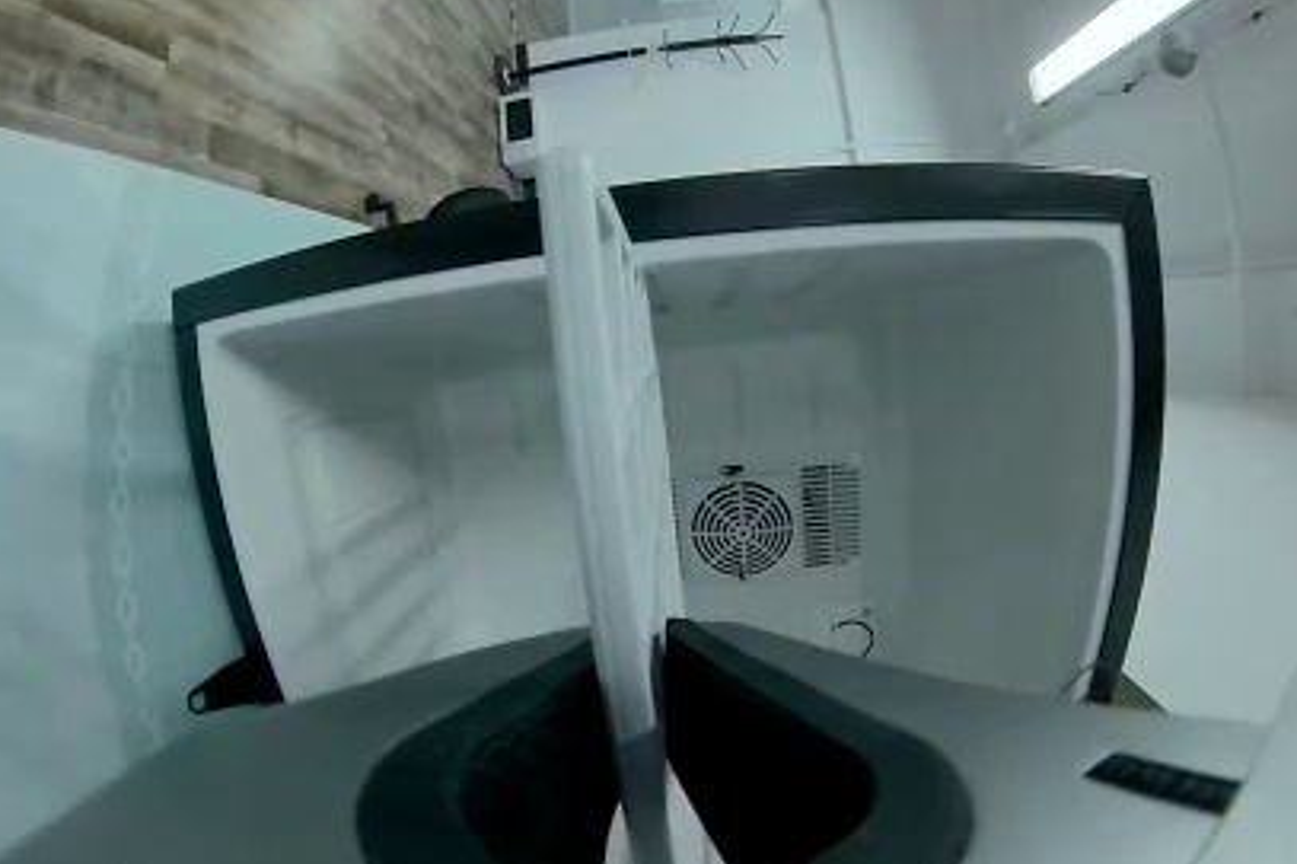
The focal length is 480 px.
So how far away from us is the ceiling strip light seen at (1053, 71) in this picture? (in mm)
1595

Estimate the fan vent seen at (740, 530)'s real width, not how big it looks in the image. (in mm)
82

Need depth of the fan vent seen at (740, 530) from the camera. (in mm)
378

